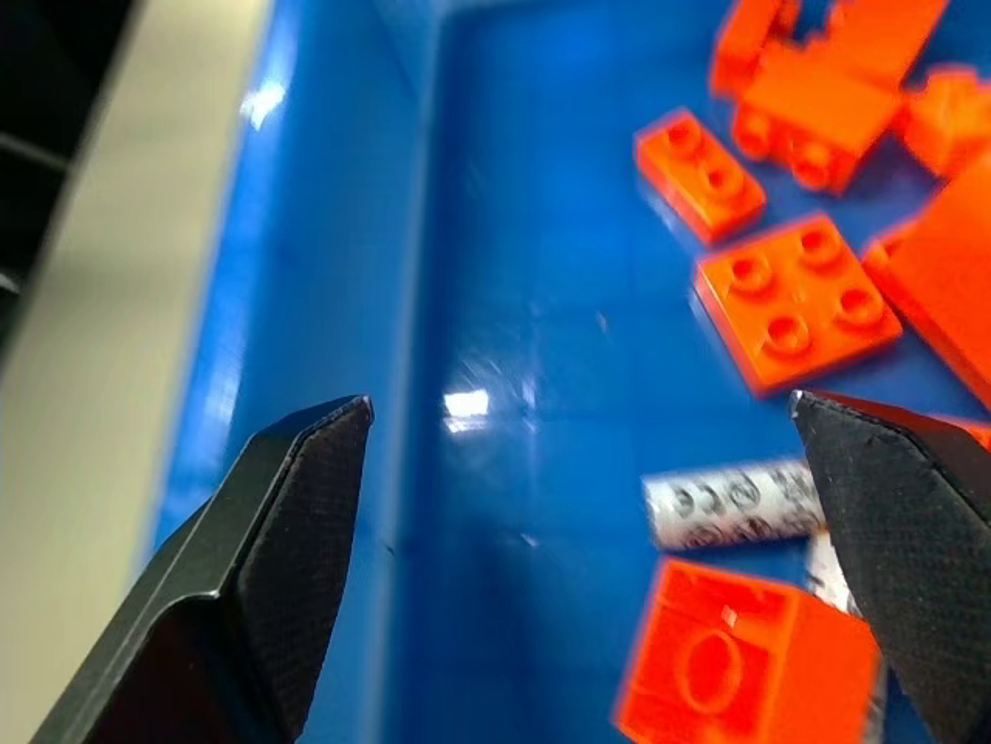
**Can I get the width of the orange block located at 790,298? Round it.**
0.03 m

